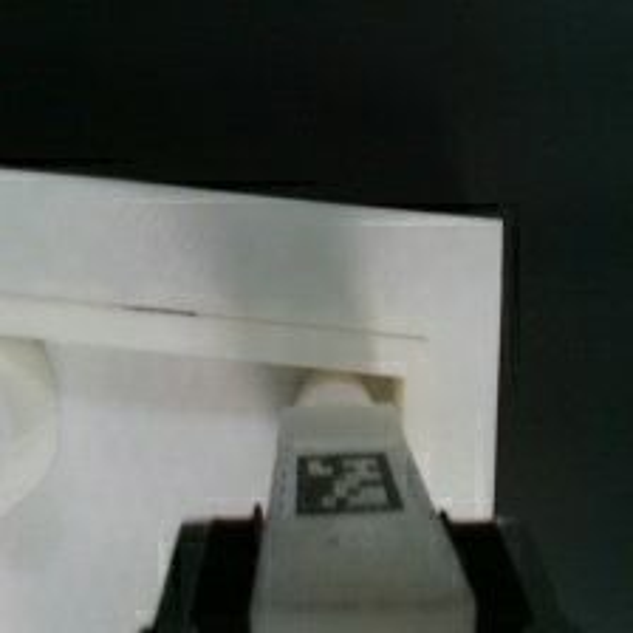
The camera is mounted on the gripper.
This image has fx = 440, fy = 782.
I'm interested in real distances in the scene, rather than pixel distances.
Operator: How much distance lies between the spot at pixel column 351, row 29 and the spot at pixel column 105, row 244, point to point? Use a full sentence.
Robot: The vector from the spot at pixel column 351, row 29 to the spot at pixel column 105, row 244 has a length of 3.4 in.
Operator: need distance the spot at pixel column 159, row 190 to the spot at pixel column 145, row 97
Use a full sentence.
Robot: The straight-line distance between the spot at pixel column 159, row 190 and the spot at pixel column 145, row 97 is 1.5 in.
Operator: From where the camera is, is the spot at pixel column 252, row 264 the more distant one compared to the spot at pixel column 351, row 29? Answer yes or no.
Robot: No
